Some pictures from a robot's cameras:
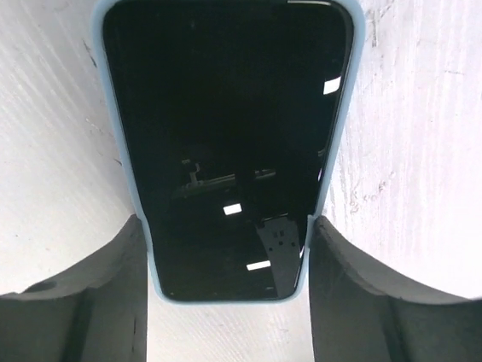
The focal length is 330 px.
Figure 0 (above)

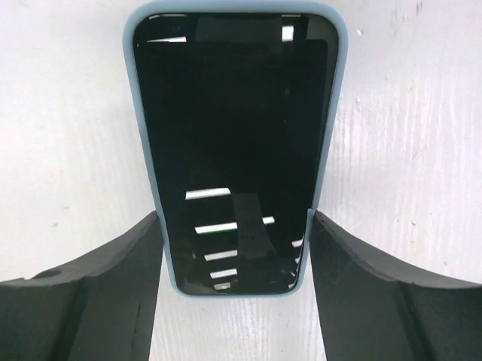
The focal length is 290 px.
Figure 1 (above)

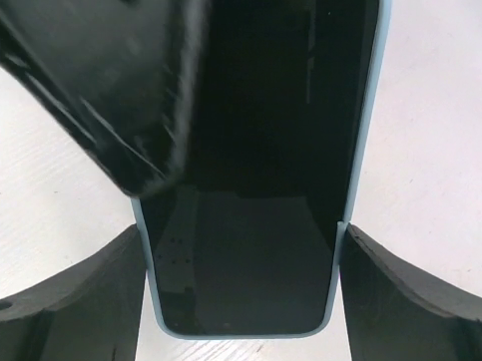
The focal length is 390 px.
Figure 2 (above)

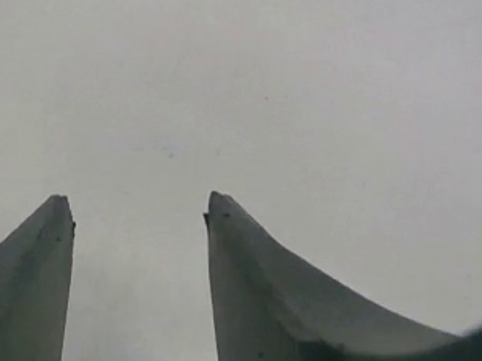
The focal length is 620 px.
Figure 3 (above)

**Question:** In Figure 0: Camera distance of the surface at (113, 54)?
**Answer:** 4 in

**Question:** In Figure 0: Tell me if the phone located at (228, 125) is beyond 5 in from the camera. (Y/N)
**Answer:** N

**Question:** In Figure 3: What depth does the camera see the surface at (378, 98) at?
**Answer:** 16 in

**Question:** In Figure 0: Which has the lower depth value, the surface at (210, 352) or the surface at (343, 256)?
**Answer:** the surface at (343, 256)

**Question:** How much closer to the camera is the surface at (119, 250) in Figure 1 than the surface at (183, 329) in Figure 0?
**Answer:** 5 in

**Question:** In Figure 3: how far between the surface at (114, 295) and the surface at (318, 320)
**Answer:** 11 in

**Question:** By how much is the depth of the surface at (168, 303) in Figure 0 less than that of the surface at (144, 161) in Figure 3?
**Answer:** 10 in

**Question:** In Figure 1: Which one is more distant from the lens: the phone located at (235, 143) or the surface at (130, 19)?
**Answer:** the phone located at (235, 143)

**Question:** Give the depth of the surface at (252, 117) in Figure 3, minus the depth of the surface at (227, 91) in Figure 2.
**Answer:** 11 in

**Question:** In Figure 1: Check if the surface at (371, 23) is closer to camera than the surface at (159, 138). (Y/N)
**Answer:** N

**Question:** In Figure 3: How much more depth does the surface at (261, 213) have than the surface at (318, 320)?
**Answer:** 11 in

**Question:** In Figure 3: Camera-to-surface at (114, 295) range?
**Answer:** 13 in

